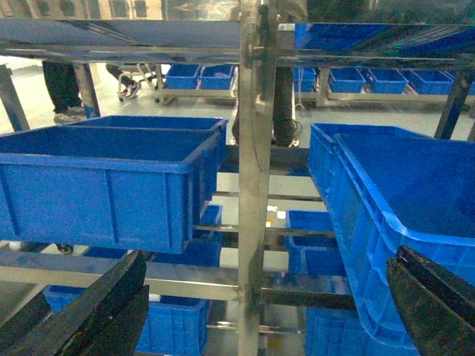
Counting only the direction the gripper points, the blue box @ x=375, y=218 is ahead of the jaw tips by 22.9 centimetres.
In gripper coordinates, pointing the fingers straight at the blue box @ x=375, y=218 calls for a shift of 15.7 centimetres to the right and 15.8 centimetres down.
